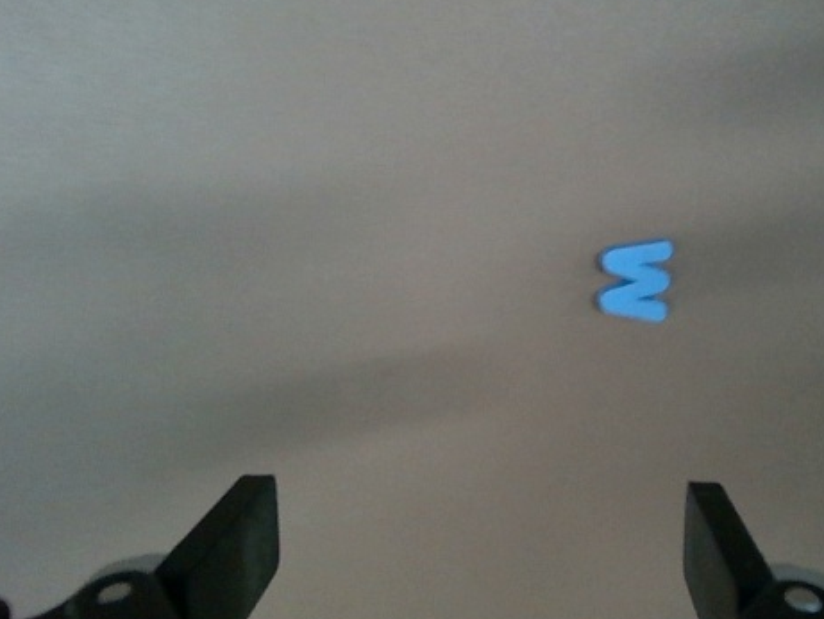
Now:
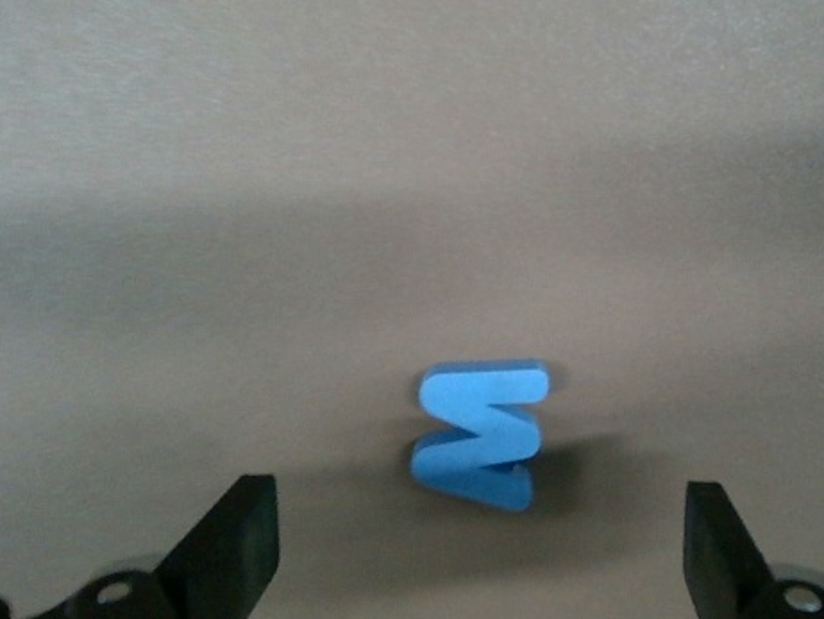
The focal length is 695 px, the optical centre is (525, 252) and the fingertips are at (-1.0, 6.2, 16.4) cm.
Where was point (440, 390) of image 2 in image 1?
[614, 258]
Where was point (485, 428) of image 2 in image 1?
[640, 276]
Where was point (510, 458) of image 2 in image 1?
[654, 292]
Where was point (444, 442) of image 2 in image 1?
[615, 288]
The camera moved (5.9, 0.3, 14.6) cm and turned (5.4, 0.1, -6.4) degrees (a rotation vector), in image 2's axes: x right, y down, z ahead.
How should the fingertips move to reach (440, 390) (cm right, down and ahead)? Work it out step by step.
In image 1: (614, 258)
Lens distortion: small
Without the rotation = (614, 258) rotated by (-5.4, -0.1, 6.4) degrees = (608, 334)
Disparity in x = 608 - 440 = 168 px
Pixels from centre = 608 - 525 = 83 px
Depth = (focal length * move right - pixels from centre * move ahead) / disparity = (695 * 5.9 - 83 * 14.6) / 168 = (4100.5 - 1211.8) / 168 = 2888.7 / 168 = 17.2 cm
Right of the camera = (x - centre x) * depth / focal length = (440 - 525) * 17.2 / 695 = -2.1 cm
Down from the camera = (y - centre y) * depth / focal length = (390 - 252) * 17.2 / 695 = 3.4 cm
From the fingertips = (right, down, depth) - fingertips = (-2.1, 3.4, 17.2) - (-1.0, 6.2, 16.4) = (-1.1, -2.8, 0.8) cm
Between the fingers? no
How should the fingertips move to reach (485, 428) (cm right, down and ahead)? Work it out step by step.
In image 1: (640, 276)
Lens distortion: small
Without the rotation = (640, 276) rotated by (-5.4, -0.1, 6.4) degrees = (633, 355)
Disparity in x = 633 - 485 = 148 px
Pixels from centre = 633 - 525 = 108 px
Depth = (focal length * move right - pixels from centre * move ahead) / disparity = (695 * 5.9 - 108 * 14.6) / 148 = (4100.5 - 1576.8) / 148 = 2523.7 / 148 = 17.1 cm
Right of the camera = (x - centre x) * depth / focal length = (485 - 525) * 17.1 / 695 = -1.0 cm
Down from the camera = (y - centre y) * depth / focal length = (428 - 252) * 17.1 / 695 = 4.3 cm
From the fingertips = (right, down, depth) - fingertips = (-1.0, 4.3, 17.1) - (-1.0, 6.2, 16.4) = (0.0, -1.9, 0.7) cm
Between the fingers? no
